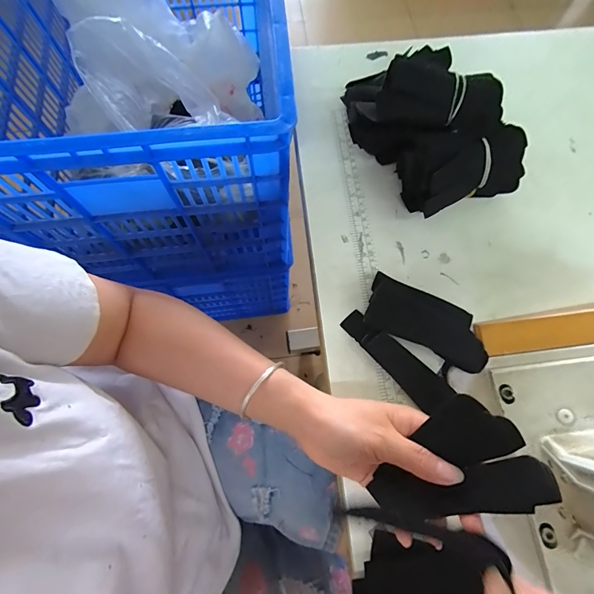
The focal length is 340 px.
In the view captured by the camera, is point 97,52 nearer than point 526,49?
No

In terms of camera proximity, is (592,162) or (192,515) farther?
(592,162)

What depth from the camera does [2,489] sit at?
0.579 feet

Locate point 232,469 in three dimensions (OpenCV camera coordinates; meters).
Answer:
(-0.077, 0.206, 0.405)

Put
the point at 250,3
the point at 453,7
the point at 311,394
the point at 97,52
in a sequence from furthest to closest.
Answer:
the point at 453,7, the point at 250,3, the point at 97,52, the point at 311,394

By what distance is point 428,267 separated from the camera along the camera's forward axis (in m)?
0.366

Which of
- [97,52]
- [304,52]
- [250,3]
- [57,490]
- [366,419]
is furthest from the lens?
[250,3]

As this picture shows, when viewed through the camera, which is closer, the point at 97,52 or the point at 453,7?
the point at 97,52

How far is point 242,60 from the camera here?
0.701 metres

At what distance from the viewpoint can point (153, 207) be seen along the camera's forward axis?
494mm

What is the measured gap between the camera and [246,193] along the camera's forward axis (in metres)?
0.498

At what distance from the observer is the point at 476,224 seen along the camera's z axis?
378 millimetres

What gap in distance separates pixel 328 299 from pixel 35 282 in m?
0.244

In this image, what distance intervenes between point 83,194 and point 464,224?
47.9 centimetres

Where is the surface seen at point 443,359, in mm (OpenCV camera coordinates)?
(145, 62, 337)

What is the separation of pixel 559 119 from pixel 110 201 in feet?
1.939

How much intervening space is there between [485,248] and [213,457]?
1.297 ft

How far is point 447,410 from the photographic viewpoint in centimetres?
25.3

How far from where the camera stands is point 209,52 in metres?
0.671

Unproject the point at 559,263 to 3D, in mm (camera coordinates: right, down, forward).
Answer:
(284, -36, 367)

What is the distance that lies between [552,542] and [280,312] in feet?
2.939

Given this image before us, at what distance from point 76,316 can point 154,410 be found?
0.525 feet

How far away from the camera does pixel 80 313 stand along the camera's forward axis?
26.6 cm
